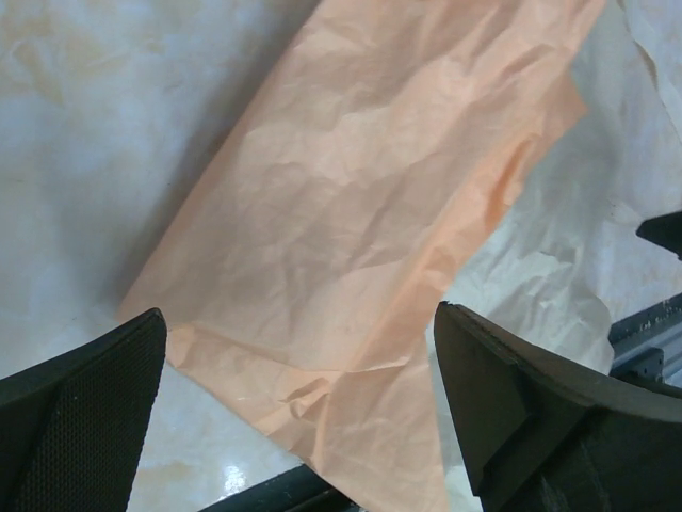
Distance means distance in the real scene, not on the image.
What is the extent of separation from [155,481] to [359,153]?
0.179 meters

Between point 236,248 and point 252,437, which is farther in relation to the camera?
point 252,437

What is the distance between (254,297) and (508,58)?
0.582 feet

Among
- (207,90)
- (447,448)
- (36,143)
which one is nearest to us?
(36,143)

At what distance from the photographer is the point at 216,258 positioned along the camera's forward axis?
0.648 ft

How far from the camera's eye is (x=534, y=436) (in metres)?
0.090

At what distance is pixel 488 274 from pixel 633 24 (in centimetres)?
28.1

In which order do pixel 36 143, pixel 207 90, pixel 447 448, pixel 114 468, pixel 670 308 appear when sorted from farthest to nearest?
pixel 670 308, pixel 447 448, pixel 207 90, pixel 36 143, pixel 114 468

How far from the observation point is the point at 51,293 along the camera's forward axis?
168 millimetres

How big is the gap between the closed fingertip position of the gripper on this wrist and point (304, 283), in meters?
0.058

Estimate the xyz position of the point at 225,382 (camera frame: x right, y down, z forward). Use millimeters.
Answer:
(-56, 60, 216)

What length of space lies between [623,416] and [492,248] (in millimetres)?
281

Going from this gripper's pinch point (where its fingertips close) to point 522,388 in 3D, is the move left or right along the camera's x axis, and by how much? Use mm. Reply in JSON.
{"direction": "right", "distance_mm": 47}

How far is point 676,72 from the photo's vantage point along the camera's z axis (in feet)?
1.630

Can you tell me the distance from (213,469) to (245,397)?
40 millimetres

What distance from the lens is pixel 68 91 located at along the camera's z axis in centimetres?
16.3

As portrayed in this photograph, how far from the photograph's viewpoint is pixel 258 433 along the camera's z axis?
0.238 meters

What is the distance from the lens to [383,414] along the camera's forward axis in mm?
246

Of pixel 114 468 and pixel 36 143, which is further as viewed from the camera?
pixel 36 143

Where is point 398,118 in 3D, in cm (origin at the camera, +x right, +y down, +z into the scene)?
(2.6, -6.4, 21.9)

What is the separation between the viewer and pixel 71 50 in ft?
0.530

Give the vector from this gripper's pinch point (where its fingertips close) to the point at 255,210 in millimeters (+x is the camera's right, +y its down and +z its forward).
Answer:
(-26, -39, 50)

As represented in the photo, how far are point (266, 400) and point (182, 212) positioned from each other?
0.105 meters

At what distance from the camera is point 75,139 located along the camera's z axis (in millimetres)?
166

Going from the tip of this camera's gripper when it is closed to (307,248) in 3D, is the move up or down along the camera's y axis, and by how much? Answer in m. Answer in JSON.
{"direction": "up", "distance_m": 0.023}

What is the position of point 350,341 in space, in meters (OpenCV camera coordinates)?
(0.004, 0.041, 0.221)

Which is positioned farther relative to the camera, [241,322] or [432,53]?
[432,53]
